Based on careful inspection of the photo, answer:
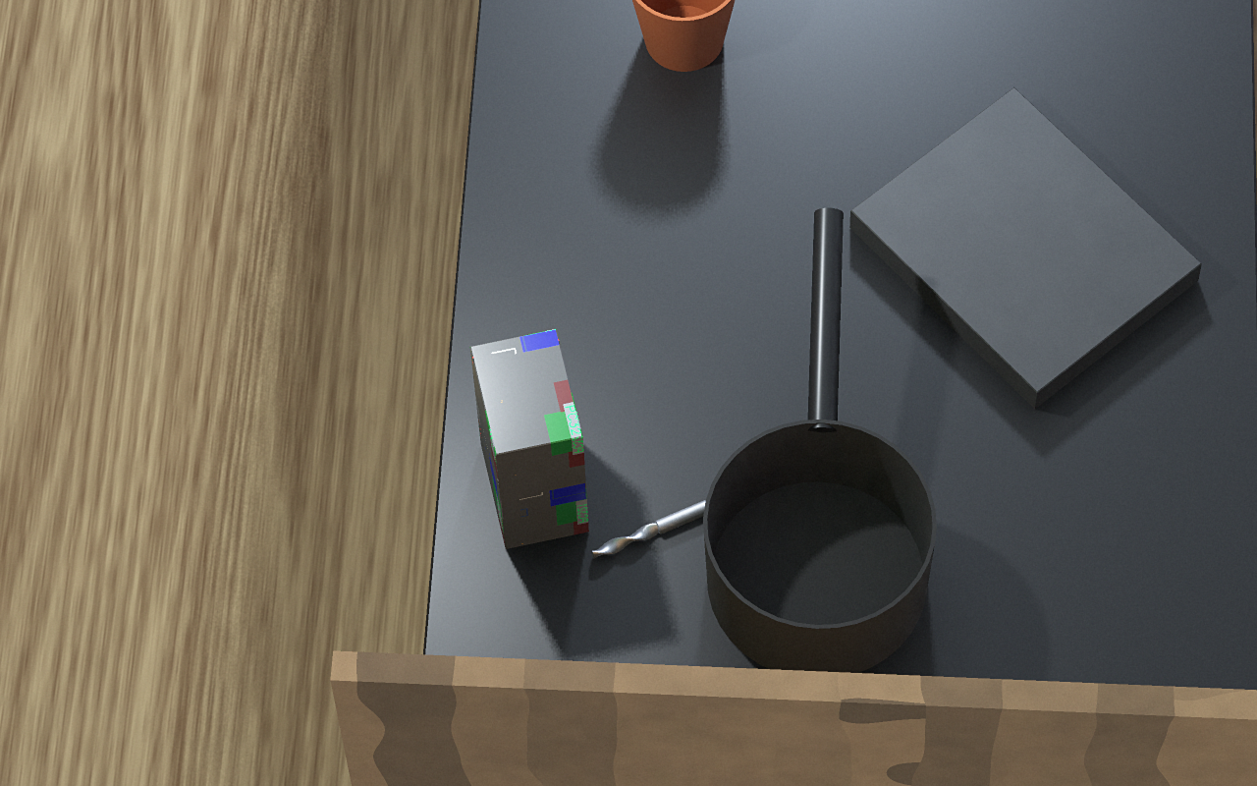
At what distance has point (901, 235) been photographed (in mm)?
3219

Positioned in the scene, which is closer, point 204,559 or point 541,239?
point 541,239

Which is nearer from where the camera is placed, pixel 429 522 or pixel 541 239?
pixel 541 239

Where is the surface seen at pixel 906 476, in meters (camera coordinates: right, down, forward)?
(0.205, 0.061, 3.068)

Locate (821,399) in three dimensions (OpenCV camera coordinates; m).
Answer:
(0.143, 0.005, 3.073)

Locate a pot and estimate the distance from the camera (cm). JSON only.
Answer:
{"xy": [819, 521], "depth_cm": 313.0}

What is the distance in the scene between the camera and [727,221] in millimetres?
3260

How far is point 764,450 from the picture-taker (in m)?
3.08

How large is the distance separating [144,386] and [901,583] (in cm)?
118.0

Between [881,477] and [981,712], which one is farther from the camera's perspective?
[881,477]

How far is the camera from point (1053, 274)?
320.0cm

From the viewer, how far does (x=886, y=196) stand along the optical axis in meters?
3.24

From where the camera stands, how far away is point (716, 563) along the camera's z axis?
3.02 metres

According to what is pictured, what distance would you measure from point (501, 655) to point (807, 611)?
0.23 meters

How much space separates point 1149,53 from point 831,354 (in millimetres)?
433

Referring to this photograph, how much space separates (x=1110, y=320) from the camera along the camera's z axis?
3180 millimetres

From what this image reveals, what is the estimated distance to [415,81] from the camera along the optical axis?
422.1cm

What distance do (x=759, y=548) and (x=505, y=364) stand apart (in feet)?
0.82
